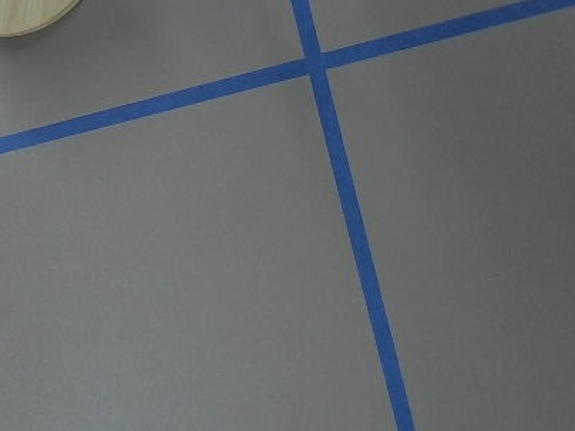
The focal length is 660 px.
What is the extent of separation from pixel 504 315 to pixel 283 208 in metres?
0.139

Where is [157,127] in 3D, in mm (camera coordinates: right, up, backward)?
(-77, 52, -386)

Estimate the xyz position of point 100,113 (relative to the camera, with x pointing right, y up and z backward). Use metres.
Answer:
(-0.112, 0.061, -0.385)

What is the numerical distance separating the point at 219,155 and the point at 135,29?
9.1 centimetres

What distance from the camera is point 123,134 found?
387 mm

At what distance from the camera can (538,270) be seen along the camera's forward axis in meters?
0.394

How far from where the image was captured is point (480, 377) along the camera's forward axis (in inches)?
15.74

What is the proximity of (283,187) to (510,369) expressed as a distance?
166 millimetres

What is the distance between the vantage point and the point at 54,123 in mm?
386

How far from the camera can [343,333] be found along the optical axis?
39.8 cm

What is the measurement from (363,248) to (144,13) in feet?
0.620

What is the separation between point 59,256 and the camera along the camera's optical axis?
394mm

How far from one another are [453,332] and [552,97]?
14.5 cm

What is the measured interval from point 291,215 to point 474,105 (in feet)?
0.399

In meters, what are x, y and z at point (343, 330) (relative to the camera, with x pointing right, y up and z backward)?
(0.032, -0.067, -0.397)

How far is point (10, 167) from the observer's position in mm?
389

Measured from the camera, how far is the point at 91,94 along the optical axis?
0.384 meters

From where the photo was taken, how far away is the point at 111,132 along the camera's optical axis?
38.7 centimetres
